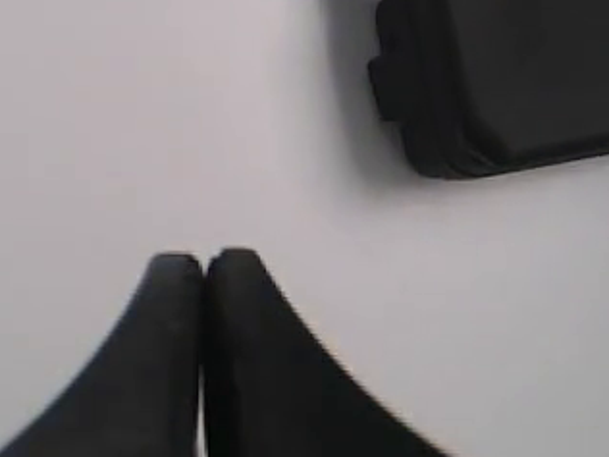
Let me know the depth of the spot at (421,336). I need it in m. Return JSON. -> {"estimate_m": 0.410}
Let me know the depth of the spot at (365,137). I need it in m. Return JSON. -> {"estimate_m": 0.407}
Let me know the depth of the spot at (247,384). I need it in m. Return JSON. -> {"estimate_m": 0.087}
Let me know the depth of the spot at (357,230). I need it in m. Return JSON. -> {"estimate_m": 0.404}
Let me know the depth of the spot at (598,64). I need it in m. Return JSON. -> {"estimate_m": 0.377}
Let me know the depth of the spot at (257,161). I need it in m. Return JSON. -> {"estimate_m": 0.391}
